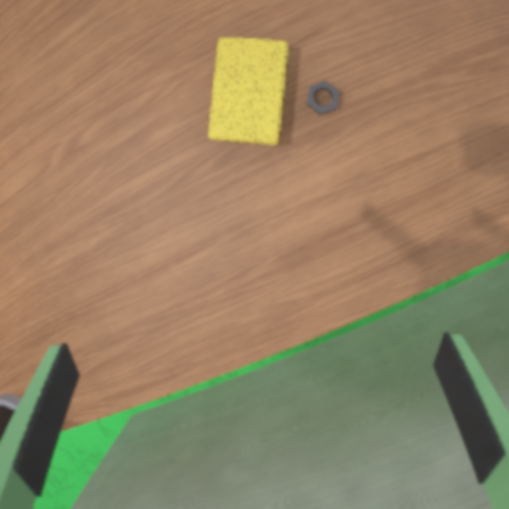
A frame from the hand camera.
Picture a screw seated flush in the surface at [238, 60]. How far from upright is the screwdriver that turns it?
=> ~0°
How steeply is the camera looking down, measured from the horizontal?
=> ~76°
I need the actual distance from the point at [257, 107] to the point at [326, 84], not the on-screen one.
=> ~63 millimeters
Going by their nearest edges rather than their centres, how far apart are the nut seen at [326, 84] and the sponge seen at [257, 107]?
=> ~20 millimeters
